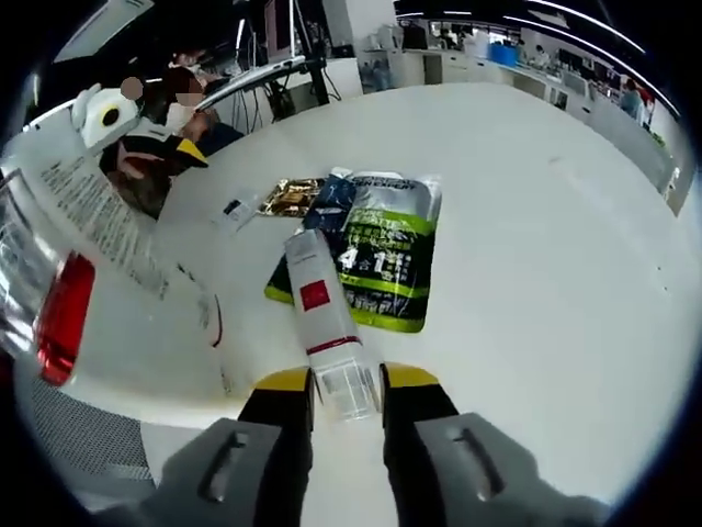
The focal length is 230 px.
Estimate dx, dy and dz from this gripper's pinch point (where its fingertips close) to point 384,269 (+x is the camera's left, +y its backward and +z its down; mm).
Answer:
(-13, -29, -51)

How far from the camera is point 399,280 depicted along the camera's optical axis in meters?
0.150

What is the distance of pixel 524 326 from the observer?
0.375ft

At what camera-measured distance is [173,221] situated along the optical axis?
0.890 ft

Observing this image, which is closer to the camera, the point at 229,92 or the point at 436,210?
the point at 436,210

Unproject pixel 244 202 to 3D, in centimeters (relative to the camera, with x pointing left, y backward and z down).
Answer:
(12.4, -24.7, -7.1)

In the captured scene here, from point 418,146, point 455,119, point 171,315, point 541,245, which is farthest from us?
point 455,119

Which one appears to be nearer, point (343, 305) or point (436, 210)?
point (343, 305)

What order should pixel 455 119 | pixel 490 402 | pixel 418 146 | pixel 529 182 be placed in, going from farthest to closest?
pixel 455 119
pixel 418 146
pixel 529 182
pixel 490 402

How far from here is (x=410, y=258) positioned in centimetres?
15.8

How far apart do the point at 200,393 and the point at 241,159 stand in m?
0.350

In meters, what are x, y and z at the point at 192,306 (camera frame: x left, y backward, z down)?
(0.141, -0.171, 0.040)

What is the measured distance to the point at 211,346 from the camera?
0.146 m

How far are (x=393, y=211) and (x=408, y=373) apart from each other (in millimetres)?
132

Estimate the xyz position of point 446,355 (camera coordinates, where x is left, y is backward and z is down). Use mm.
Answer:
(-57, -118, 54)

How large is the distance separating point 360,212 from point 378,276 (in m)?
0.065

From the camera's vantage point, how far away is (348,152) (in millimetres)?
271

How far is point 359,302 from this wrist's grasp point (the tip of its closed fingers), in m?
0.036

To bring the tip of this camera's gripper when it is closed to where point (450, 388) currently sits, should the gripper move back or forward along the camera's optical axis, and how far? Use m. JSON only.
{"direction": "back", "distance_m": 0.021}

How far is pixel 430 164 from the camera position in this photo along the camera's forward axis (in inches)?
9.00

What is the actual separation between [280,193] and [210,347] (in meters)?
0.172

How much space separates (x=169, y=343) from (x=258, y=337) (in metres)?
0.101

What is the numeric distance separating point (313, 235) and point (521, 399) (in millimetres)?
169

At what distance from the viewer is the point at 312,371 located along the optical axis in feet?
0.336

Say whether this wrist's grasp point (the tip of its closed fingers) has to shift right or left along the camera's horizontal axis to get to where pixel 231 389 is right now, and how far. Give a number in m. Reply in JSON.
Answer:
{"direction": "left", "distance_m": 0.090}

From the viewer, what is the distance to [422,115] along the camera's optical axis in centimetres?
32.4

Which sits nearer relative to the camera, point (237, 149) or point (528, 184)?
point (528, 184)
